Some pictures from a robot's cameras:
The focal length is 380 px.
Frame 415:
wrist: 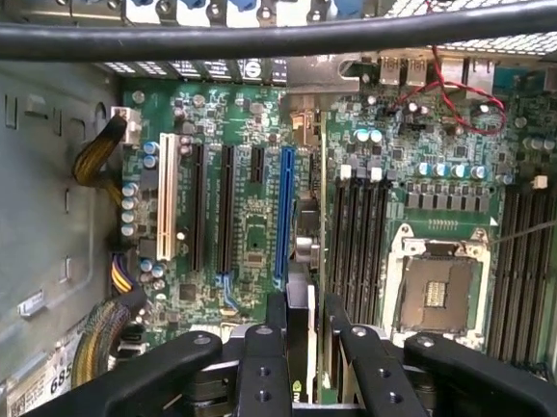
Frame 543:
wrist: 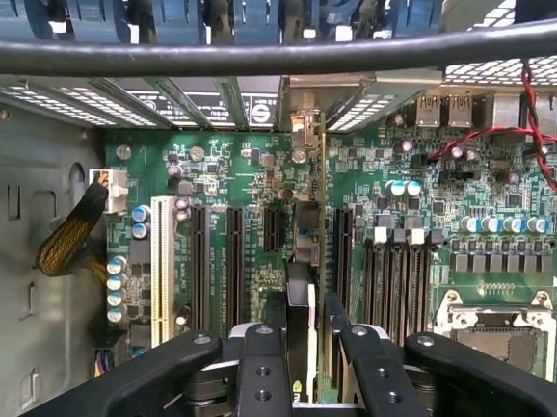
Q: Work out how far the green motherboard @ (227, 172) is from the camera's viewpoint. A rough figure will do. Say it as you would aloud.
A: Twenty-two centimetres.
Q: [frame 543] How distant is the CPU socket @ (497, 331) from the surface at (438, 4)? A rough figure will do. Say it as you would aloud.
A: Twenty centimetres.
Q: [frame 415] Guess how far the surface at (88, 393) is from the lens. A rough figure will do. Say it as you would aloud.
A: Eight centimetres.
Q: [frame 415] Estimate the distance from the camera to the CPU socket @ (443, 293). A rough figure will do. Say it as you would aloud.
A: Twenty-eight centimetres.
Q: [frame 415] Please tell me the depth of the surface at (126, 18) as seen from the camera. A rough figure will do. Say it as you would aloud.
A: Fifteen centimetres.
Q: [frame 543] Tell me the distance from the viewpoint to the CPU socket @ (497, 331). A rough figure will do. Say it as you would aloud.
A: Twenty-three centimetres.
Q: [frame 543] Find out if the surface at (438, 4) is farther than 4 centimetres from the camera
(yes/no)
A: Yes.
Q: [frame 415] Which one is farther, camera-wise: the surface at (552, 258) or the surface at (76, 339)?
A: The surface at (552, 258).
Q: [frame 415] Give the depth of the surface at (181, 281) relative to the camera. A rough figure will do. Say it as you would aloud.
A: Twenty-seven centimetres.
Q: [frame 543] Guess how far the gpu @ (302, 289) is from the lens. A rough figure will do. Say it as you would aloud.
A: Fourteen centimetres.
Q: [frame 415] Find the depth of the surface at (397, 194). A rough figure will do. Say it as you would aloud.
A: Twenty-seven centimetres.
